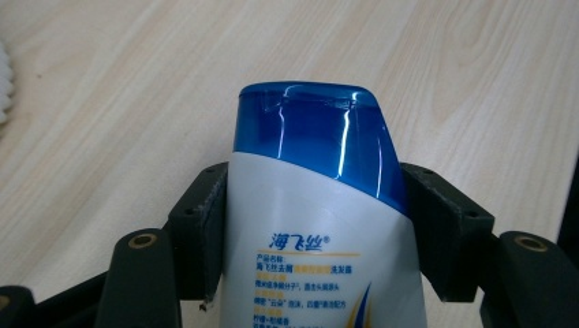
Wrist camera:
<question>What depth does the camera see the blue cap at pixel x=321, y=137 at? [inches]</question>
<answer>Around 2.9 in</answer>
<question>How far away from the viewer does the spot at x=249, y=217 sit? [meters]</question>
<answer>Around 0.076 m</answer>
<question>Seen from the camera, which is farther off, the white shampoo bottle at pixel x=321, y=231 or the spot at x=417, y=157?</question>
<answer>The spot at x=417, y=157</answer>
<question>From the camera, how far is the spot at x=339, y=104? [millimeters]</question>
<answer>Around 76 mm</answer>
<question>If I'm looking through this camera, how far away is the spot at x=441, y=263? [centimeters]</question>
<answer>Around 7.4 cm</answer>
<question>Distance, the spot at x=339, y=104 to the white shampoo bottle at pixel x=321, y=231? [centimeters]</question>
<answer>Around 3.2 cm</answer>
